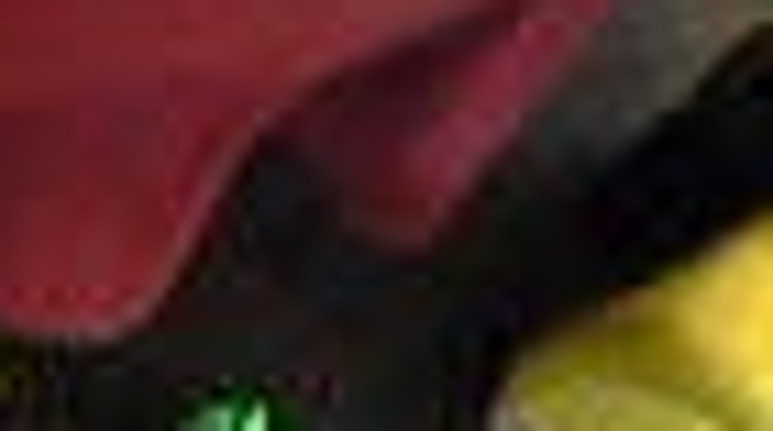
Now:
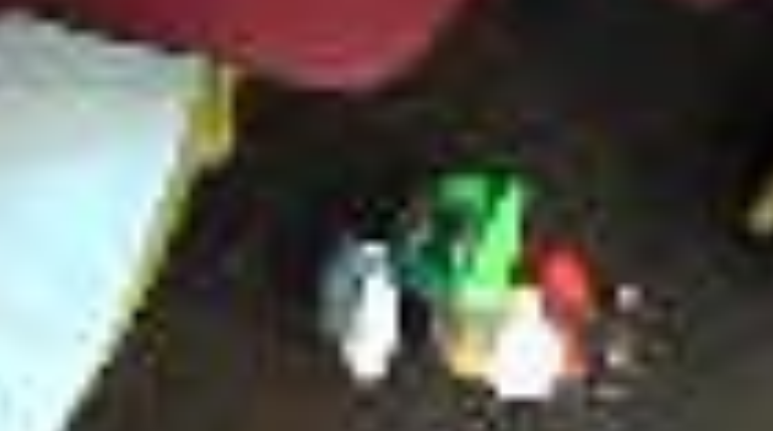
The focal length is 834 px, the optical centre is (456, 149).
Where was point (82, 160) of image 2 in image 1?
out of view
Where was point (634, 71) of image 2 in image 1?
[374, 298]
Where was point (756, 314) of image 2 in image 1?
out of view
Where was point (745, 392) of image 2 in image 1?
out of view
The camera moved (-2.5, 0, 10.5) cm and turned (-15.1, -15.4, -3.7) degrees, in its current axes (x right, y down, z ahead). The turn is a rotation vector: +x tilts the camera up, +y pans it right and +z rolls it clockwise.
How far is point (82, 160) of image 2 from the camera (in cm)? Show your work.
Match in image 1: out of view, so can't triangulate
Depth by eye ≈ 26.8 cm
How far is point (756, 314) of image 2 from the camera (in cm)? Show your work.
Match in image 1: out of view, so can't triangulate
Depth by eye ≈ 93.1 cm
